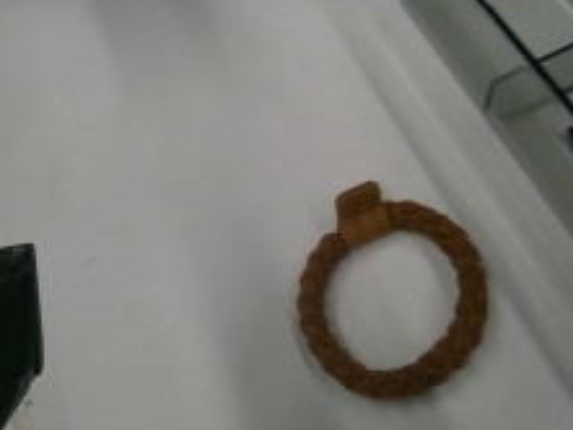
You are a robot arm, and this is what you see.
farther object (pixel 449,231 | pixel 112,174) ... Pixel 112,174.
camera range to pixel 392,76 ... 19cm.
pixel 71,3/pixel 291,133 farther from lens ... Pixel 71,3.
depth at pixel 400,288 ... 16cm.
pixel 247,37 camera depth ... 20cm.
